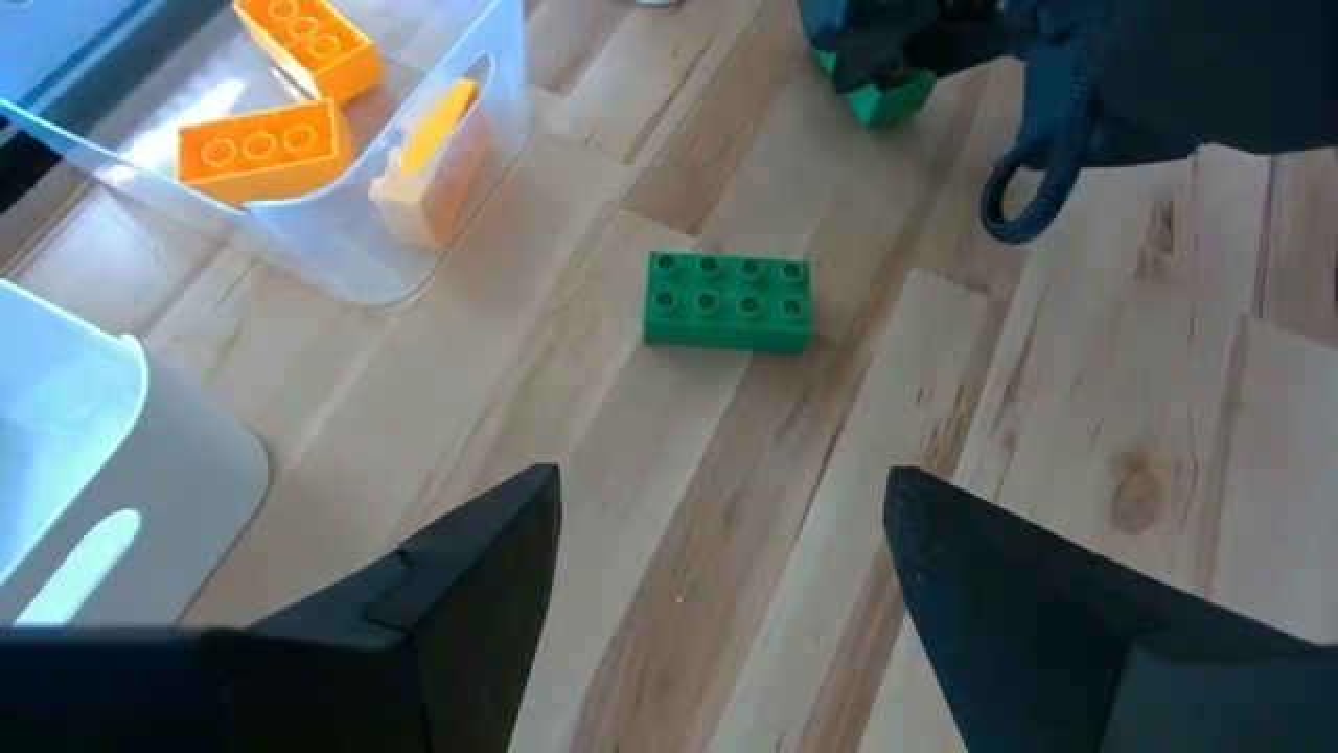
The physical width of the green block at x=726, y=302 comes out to 3.5 centimetres.
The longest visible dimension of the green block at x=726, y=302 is 6.2 centimetres.
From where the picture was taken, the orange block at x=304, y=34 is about 30.5 centimetres away.
